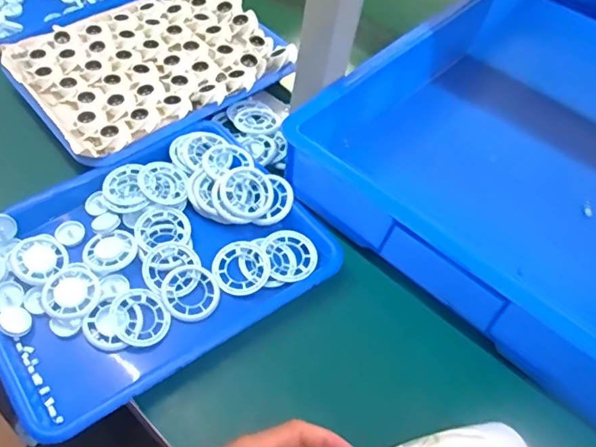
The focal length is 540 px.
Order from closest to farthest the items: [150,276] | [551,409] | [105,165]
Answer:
[150,276], [105,165], [551,409]

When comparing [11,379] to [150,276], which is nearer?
[11,379]

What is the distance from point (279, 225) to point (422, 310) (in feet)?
0.60

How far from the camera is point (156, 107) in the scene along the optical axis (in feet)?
2.09

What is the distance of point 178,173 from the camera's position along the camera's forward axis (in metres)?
0.59

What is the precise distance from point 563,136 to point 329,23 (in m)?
0.40

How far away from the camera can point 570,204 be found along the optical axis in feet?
2.29

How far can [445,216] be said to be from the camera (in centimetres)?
65.5

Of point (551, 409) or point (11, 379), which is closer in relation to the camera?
point (11, 379)

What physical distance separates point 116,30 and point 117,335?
449 mm

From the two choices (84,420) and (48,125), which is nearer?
(84,420)

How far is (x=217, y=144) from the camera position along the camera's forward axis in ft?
2.01

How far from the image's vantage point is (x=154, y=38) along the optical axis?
72.0cm

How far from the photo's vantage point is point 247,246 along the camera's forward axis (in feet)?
1.83

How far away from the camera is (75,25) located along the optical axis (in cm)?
71.4

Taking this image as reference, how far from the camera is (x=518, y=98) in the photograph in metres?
0.81

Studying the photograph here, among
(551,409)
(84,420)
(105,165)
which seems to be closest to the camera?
(84,420)

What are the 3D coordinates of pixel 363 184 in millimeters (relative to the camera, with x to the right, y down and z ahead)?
(62, -40, 589)

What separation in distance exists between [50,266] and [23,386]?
12.3 centimetres

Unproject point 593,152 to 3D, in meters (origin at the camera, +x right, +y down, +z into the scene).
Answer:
(0.362, -0.088, 0.769)

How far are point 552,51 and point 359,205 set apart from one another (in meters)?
0.51

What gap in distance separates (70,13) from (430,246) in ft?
2.03

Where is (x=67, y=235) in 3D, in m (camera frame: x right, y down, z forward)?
(-0.250, 0.012, 0.546)
